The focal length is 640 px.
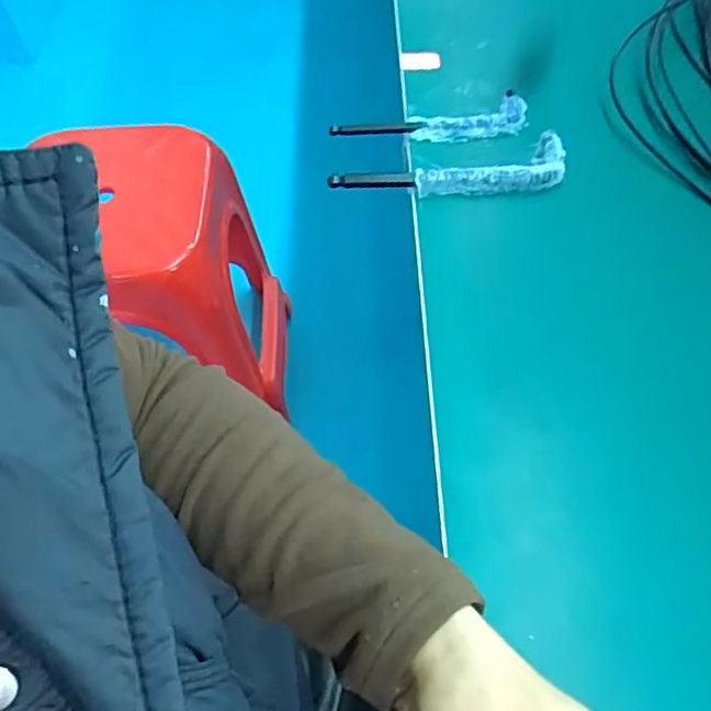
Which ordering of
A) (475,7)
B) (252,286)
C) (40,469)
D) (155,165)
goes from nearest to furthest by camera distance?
(40,469) → (475,7) → (155,165) → (252,286)

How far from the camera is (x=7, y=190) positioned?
0.120 meters

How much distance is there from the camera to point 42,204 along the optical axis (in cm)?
12.1

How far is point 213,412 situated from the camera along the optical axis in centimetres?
29.9

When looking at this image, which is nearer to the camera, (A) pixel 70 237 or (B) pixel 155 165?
(A) pixel 70 237

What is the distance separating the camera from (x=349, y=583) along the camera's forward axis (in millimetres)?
241

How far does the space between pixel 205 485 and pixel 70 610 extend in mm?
175

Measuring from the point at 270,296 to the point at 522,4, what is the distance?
0.674m

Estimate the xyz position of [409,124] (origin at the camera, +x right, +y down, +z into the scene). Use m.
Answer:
(0.045, -0.191, 0.530)

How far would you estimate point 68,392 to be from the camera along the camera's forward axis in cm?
11.8

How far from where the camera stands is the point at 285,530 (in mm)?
262

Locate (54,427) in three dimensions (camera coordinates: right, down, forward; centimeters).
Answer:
(-5.3, 1.3, 11.4)

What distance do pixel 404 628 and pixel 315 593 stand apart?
41 millimetres

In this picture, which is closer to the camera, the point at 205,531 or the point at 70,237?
the point at 70,237

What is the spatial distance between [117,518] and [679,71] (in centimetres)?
60.5

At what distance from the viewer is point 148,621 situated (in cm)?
11.6

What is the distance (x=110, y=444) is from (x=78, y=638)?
0.109 ft

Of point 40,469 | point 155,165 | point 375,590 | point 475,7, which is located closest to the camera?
point 40,469

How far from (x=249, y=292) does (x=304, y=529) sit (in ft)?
3.656

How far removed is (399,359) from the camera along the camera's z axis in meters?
1.297

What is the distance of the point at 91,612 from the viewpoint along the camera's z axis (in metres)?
0.112

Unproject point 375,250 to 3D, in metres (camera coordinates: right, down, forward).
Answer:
(0.040, -0.204, 1.252)
